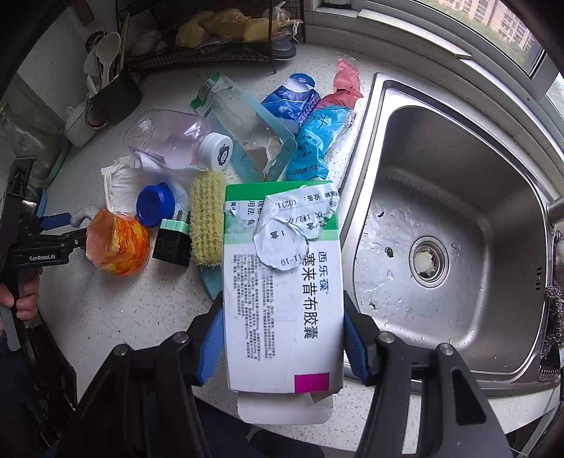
Operator: Are the camera and the spot at 234,420 separated by more than 10 inches? (yes/no)
Robot: No
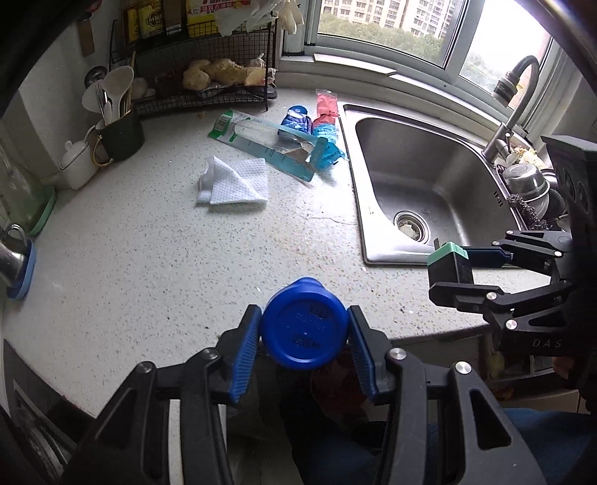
Operator: Are the camera and the spot at 395,80 separated by more than 40 inches? (yes/no)
Robot: No
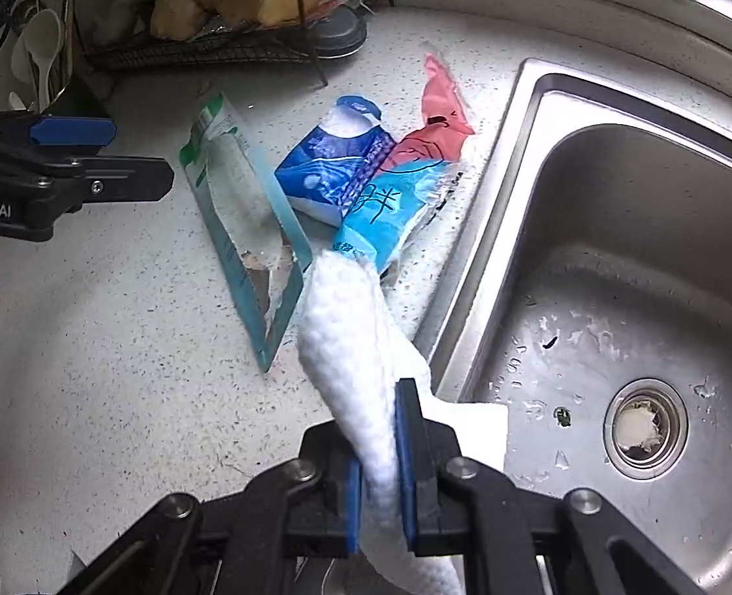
Operator: Are the camera and the spot at 290,84 separated by more than 20 inches? (yes/no)
Robot: No
